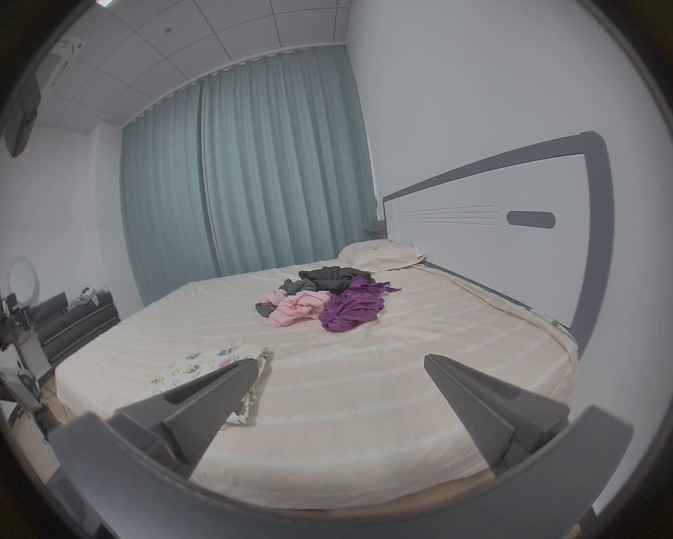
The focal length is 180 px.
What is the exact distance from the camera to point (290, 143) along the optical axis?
1.55m

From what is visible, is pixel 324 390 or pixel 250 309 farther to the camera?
pixel 250 309

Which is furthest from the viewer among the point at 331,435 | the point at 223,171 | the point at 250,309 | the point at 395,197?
the point at 223,171

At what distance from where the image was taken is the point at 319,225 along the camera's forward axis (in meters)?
1.79

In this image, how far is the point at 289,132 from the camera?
1522mm

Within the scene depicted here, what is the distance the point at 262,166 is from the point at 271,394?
1.92 meters

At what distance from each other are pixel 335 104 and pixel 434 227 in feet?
5.71

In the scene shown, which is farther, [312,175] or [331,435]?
[312,175]

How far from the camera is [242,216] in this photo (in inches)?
66.63

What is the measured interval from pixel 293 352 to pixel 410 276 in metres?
0.65

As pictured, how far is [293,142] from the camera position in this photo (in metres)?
1.56

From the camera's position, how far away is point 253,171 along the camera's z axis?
5.235 feet

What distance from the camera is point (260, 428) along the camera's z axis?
0.24m

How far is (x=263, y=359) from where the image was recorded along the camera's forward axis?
1.273ft

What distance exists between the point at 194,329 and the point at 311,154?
1743 mm

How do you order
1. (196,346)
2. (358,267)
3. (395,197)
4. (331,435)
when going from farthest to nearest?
(395,197) > (358,267) > (196,346) > (331,435)

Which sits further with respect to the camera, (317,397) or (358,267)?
(358,267)

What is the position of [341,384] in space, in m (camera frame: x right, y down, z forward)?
(0.012, 0.226, 0.327)

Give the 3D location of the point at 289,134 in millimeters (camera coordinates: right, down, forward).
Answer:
(-465, -1350, 1530)

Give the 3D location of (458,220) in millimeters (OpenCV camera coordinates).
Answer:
(490, -200, 629)

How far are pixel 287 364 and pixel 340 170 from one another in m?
1.80

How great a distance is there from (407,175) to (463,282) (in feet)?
2.43

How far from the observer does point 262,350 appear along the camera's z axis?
408 mm
